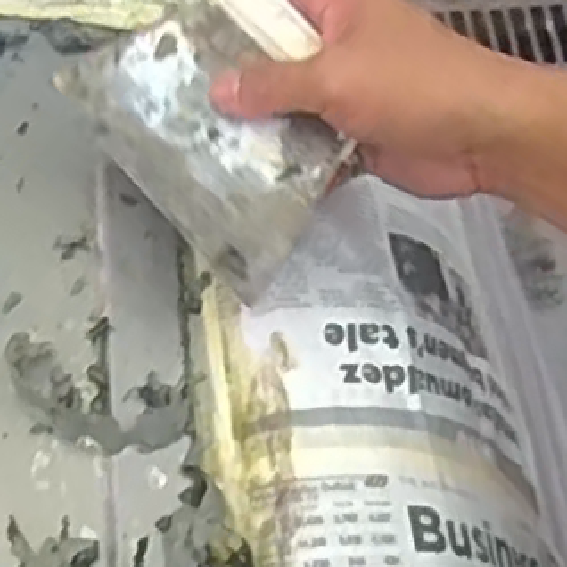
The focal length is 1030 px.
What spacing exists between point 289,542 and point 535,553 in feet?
0.532

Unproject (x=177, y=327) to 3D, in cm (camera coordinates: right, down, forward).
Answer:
(-4.8, 2.0, 46.3)

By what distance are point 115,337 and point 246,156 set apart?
0.099 meters

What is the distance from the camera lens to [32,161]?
494 millimetres

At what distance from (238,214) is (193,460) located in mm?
105

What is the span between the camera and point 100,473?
0.423 meters

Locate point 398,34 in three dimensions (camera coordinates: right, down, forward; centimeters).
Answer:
(4.4, -9.6, 39.7)

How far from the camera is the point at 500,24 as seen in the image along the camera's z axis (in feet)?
8.492

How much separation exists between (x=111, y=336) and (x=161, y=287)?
0.115 ft

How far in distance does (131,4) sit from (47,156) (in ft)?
0.367

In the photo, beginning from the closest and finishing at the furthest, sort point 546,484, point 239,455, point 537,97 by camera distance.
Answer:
point 537,97 → point 239,455 → point 546,484

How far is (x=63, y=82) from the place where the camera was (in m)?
0.462

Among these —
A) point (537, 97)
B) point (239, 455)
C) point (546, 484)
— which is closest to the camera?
point (537, 97)

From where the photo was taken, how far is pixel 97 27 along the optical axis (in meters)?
0.546

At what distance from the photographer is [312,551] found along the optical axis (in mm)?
410

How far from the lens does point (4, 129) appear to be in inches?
19.84

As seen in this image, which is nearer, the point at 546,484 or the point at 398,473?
the point at 398,473

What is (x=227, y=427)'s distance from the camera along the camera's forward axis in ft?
1.461

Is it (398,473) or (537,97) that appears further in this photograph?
(398,473)

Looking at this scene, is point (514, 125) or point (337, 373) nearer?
point (514, 125)

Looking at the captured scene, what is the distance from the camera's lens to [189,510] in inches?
16.14

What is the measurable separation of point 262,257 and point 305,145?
0.168ft

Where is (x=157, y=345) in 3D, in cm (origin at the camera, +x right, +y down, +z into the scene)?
(-5.6, 2.7, 45.4)
